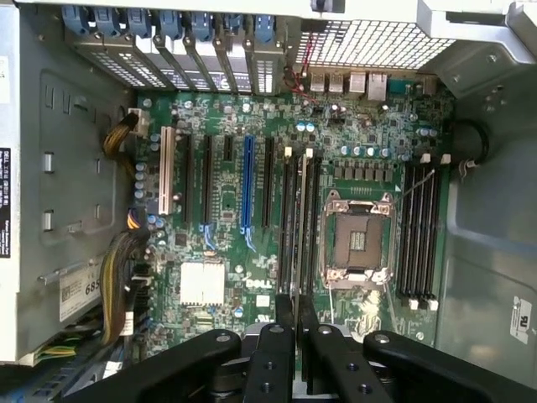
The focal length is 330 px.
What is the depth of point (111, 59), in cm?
24.7
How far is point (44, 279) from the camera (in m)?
0.22
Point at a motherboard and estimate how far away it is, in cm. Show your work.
Location: (269, 196)
Edges: (147, 221), (445, 209)
Size in pixels = √((445 - 147)² + (221 - 209)²) = 298 px
Actual size ≈ 30.5 cm
Distance = focal length · actual size / size in pixels = 330 · 30.5 / 298 = 33.8 cm
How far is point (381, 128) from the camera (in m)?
0.33
